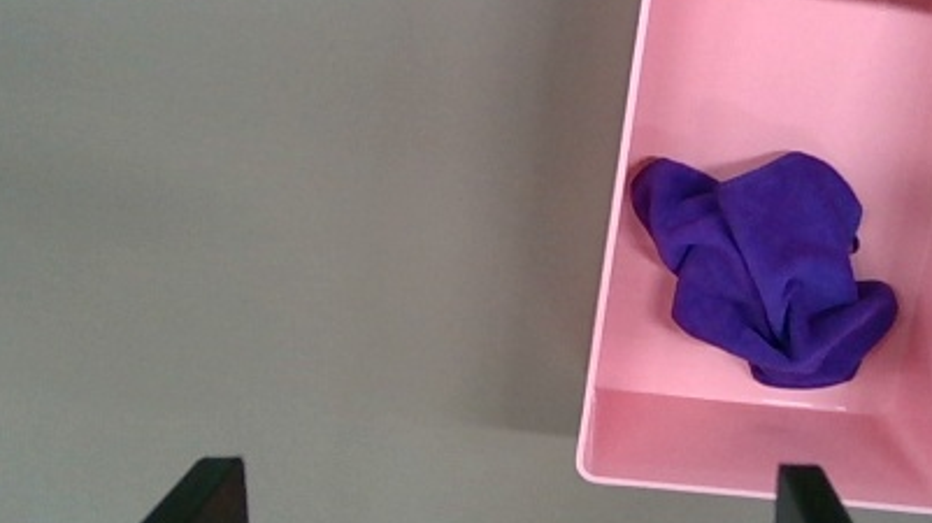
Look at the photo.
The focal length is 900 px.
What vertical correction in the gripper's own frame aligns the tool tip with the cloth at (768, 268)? 2.3 in down.
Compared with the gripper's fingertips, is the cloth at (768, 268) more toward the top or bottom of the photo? Top.
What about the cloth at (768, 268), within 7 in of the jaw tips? No.
